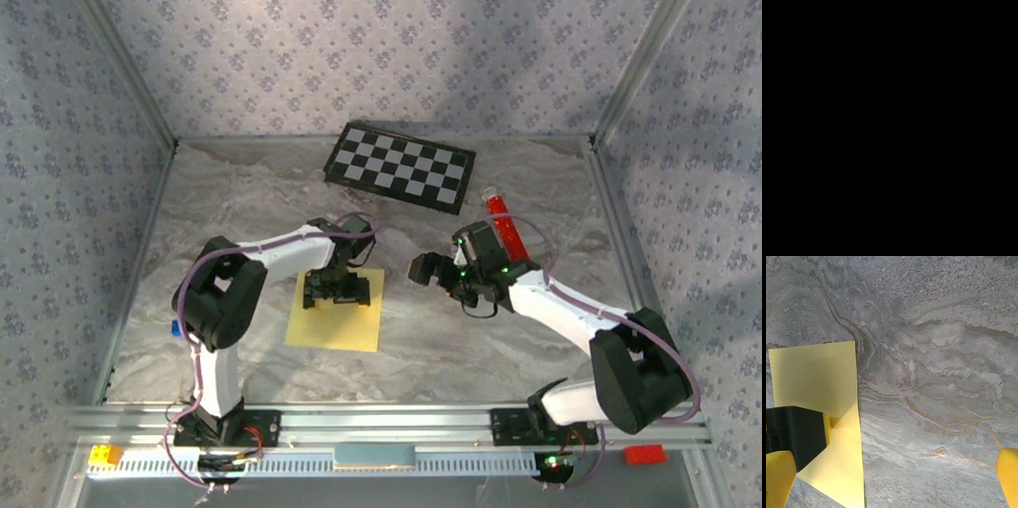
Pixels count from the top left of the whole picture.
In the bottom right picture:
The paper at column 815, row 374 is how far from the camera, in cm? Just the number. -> 25.1
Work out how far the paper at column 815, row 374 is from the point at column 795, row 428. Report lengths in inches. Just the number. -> 3.4
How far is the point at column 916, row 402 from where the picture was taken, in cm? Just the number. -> 16.8
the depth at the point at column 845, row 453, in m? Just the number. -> 0.235
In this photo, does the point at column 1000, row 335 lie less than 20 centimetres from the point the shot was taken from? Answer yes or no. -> Yes.
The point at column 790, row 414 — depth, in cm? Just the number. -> 18.0
